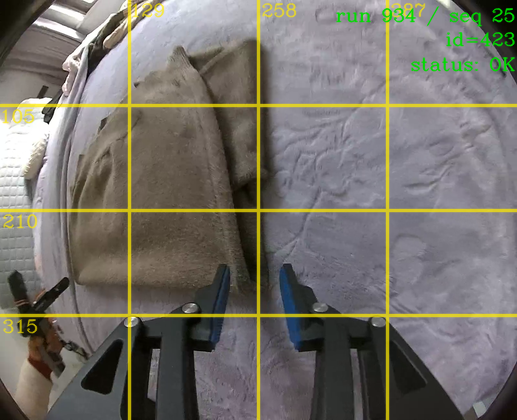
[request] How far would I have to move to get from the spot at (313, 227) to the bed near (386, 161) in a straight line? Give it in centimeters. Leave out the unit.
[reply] 6.1
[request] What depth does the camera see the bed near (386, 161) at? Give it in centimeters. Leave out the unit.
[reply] 9.5
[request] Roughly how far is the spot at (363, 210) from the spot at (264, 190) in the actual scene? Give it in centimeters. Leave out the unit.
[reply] 6.5
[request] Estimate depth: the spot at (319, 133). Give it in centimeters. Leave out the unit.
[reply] 11.5
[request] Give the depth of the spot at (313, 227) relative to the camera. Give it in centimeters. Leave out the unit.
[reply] 11.5
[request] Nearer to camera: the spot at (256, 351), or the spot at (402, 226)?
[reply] spot at (402, 226)
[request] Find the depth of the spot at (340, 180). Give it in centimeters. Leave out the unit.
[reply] 10.8
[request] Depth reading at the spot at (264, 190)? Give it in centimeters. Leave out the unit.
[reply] 13.3
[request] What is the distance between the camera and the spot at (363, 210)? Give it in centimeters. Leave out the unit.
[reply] 10.0
